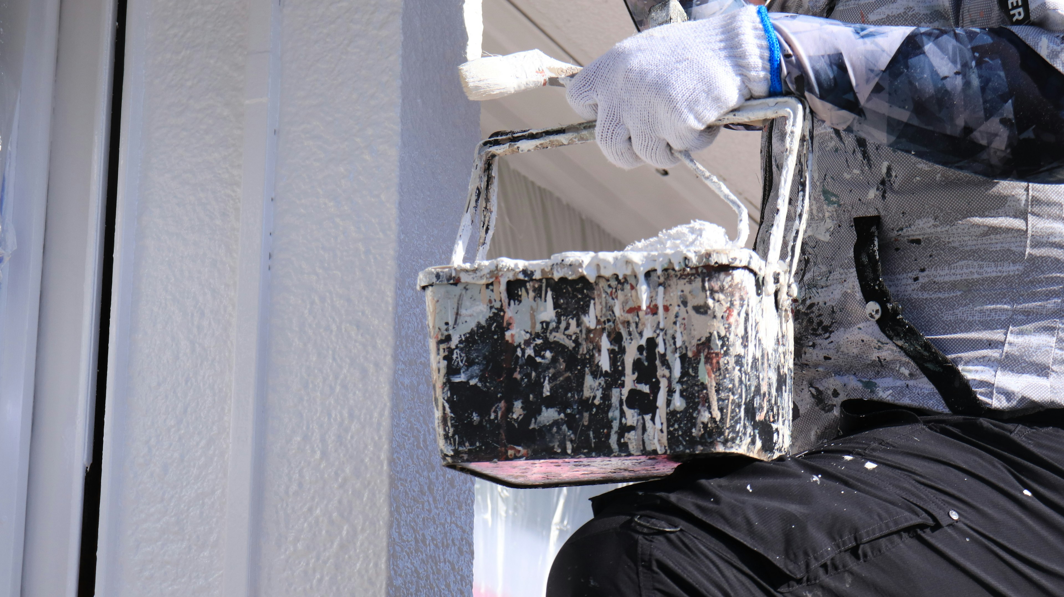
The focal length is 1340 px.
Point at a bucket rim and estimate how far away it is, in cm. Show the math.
Location: (586, 267)
Endpoints: (417, 277), (759, 257)
Span in the image = √((759 - 417)² + (277 - 257)²) = 343 px
True span ≈ 19.7 cm
Distance from the camera = focal length · true span / span in the image = 1340 · 19.7 / 343 = 77.0 cm
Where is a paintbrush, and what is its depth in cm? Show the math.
Location: (513, 74)
Endpoints: (462, 80), (580, 67)
Span in the image = √((580 - 462)² + (80 - 67)²) = 119 px
True span ≈ 8.0 cm
Distance from the camera = focal length · true span / span in the image = 1340 · 8.0 / 119 = 90.1 cm
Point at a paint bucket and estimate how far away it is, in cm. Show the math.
Location: (613, 341)
Endpoints: (434, 395), (795, 286)
Span in the image = √((795 - 434)² + (395 - 286)²) = 377 px
True span ≈ 21.8 cm
Distance from the camera = focal length · true span / span in the image = 1340 · 21.8 / 377 = 77.5 cm
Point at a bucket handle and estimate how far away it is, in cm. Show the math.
Location: (585, 132)
Endpoints: (470, 183), (805, 170)
Span in the image = √((805 - 470)² + (183 - 170)²) = 335 px
True span ≈ 21.5 cm
Distance from the camera = focal length · true span / span in the image = 1340 · 21.5 / 335 = 86.0 cm
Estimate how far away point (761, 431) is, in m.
0.771
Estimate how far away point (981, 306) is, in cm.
86.1
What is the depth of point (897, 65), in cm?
81.1
